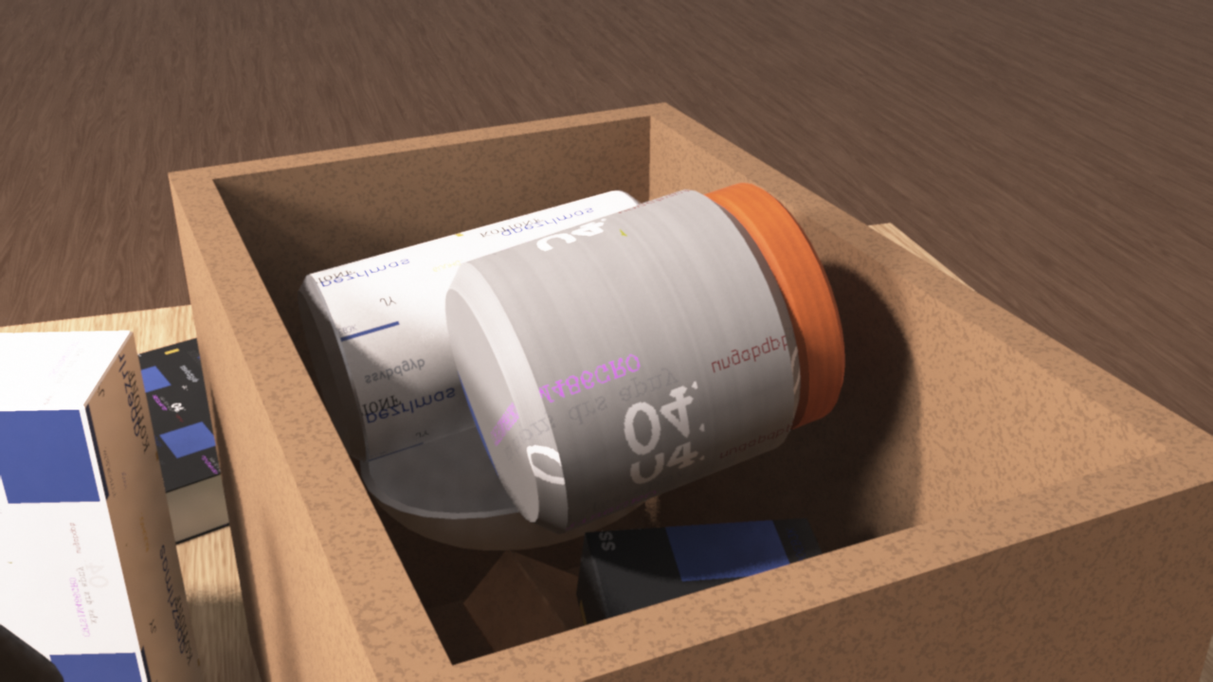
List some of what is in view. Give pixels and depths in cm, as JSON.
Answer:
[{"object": "jar", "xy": [643, 349], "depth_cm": 33.2}]

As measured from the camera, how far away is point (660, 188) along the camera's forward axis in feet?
1.693

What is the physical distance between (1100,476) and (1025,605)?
0.115 ft

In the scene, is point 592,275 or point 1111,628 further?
point 592,275

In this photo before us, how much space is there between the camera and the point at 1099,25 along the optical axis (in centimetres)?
407.4

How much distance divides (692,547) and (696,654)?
0.470ft

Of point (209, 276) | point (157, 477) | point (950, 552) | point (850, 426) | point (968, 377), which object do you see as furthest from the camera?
point (157, 477)

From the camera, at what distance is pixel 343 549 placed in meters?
0.259

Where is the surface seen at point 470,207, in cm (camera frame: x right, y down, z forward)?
(-5.3, -5.2, 49.6)

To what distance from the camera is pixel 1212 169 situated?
2897 millimetres

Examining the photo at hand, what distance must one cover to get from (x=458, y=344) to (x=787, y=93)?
3169 millimetres

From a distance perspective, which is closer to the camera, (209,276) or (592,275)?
(592,275)

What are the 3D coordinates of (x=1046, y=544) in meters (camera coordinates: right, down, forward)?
(0.092, 0.043, 0.265)

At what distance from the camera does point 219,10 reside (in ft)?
14.049

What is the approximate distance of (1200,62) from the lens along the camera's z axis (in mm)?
3687

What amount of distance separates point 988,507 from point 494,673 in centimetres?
11.4

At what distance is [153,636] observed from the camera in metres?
0.460

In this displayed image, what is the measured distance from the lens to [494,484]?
47.1cm
